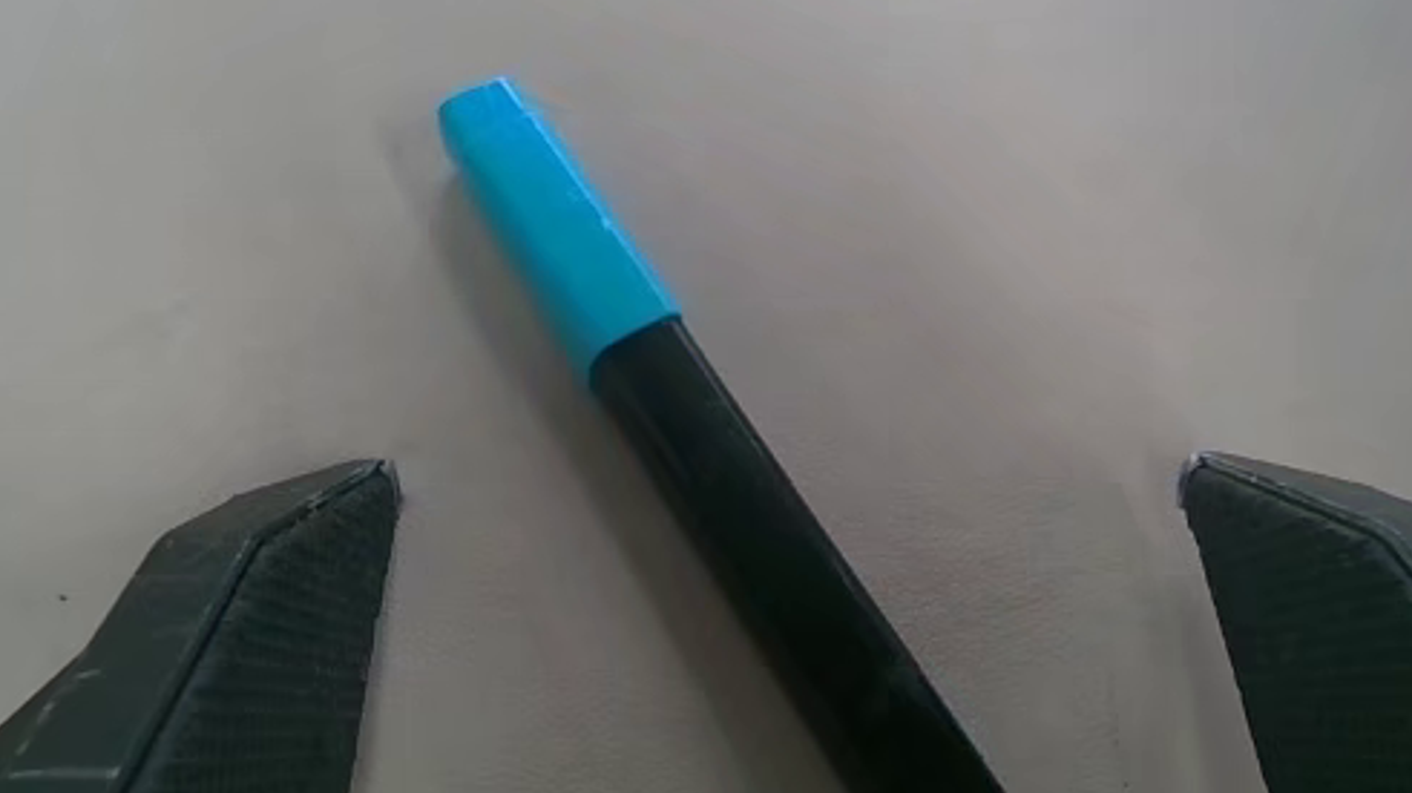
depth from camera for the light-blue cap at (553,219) 10.8 centimeters
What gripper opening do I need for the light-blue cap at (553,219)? 1.0 centimeters
